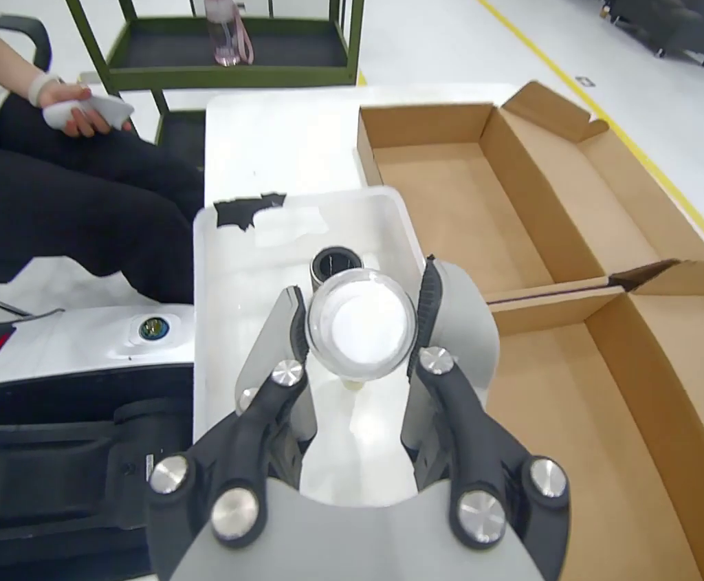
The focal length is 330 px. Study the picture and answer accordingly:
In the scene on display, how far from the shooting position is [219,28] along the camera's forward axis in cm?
88.4

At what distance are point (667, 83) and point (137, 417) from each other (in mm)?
3452

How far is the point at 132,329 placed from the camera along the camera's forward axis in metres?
0.587

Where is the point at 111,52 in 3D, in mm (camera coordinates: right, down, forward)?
(-636, -626, 841)

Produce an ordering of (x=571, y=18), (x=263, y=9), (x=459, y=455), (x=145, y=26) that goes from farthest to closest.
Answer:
(x=571, y=18)
(x=263, y=9)
(x=145, y=26)
(x=459, y=455)

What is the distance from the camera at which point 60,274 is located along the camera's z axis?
1036 millimetres

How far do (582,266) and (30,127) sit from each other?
845 mm

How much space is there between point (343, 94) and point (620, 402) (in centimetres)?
61.5

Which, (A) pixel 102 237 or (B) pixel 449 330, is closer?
(B) pixel 449 330

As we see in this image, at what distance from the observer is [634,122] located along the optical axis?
1.685 meters

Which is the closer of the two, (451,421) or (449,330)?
(451,421)

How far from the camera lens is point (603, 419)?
0.314 meters

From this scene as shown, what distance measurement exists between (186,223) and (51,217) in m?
0.192

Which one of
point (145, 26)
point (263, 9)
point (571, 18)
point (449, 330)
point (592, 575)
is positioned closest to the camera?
point (449, 330)

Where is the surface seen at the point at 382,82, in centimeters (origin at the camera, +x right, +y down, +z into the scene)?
(14.9, -109.0, 167.0)

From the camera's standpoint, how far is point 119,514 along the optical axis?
0.530 meters

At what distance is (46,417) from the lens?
60.2cm

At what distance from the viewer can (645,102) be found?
181.7 centimetres

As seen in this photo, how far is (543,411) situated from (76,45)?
8.489ft

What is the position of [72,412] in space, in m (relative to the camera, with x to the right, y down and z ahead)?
(-0.519, 0.226, 0.613)

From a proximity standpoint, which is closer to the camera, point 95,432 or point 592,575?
point 592,575

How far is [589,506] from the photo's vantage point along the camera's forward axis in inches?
10.92

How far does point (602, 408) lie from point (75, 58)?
2499mm
